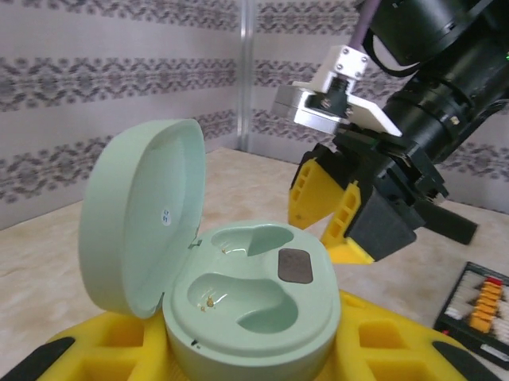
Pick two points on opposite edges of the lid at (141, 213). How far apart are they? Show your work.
True size ~ 4.2 cm
Opposite edges: (121, 313), (160, 120)
Size in the image = sqrt((160 - 121)**2 + (313 - 120)**2) = 197 px
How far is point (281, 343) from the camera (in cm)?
6.0
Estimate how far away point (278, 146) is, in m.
0.924
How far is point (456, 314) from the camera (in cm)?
32.8
